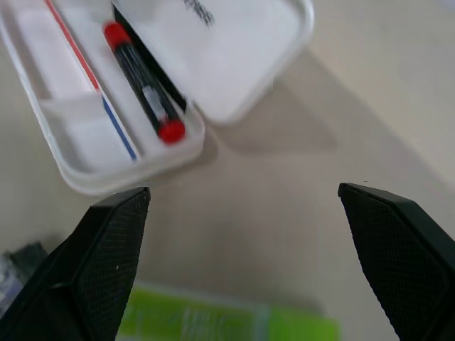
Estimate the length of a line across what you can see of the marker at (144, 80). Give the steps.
True size ≈ 1.7 cm
Opposite edges: (132, 87), (153, 76)
Size in the image = √((153 - 132)² + (87 - 76)²) = 24 px
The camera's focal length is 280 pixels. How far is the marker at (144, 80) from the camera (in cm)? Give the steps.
Depth = focal length × true size / size in the image = 280 × 1.7 / 24 = 19.8 cm
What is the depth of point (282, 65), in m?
0.160
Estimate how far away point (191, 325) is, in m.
0.133
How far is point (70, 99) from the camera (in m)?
0.187
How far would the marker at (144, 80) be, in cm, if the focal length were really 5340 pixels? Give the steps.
Depth = focal length × true size / size in the image = 5340 × 1.7 / 24 = 378.2 cm
